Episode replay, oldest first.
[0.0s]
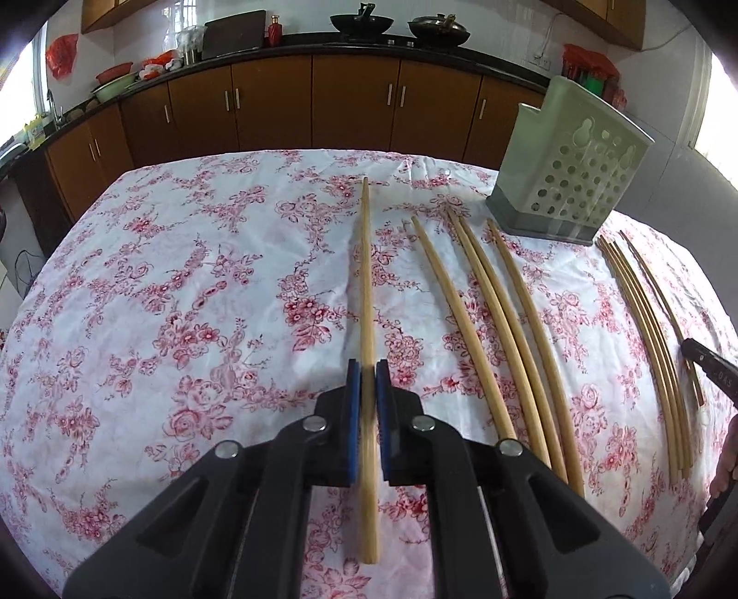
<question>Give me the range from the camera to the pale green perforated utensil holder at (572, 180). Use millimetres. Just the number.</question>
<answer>168</answer>
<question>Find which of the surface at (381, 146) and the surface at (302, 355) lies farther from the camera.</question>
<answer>surface at (381, 146)</answer>
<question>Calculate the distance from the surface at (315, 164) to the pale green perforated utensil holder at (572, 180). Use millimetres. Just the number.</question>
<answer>239</answer>
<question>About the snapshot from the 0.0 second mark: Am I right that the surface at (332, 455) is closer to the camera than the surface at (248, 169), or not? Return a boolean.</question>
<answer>True</answer>
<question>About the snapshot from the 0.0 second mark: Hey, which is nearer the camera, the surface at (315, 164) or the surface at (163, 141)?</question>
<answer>surface at (315, 164)</answer>
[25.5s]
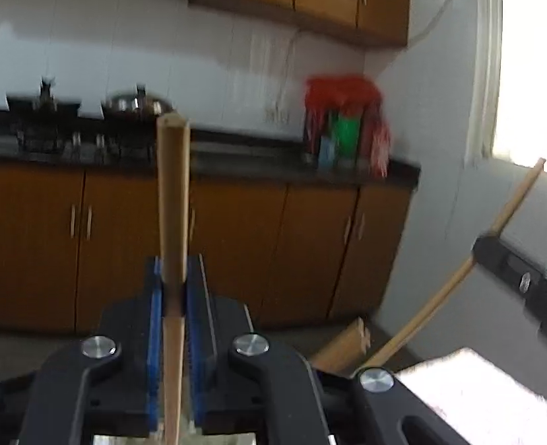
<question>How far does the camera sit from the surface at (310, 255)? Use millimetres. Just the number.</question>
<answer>1780</answer>
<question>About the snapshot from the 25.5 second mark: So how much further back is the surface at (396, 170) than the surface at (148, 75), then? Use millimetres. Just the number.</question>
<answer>281</answer>
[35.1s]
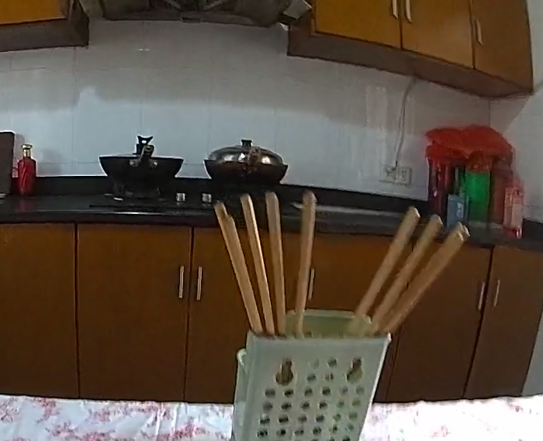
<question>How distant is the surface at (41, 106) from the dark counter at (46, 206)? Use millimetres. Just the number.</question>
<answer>614</answer>
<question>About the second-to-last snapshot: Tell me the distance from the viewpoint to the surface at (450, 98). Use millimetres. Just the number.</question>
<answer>1747</answer>
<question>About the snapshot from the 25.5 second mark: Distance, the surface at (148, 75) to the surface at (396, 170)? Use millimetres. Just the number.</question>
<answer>1318</answer>
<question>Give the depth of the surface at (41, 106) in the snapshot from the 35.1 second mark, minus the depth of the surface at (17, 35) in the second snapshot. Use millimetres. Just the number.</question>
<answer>478</answer>
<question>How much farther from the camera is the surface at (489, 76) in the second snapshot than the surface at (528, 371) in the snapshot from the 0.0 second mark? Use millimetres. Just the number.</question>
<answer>1469</answer>
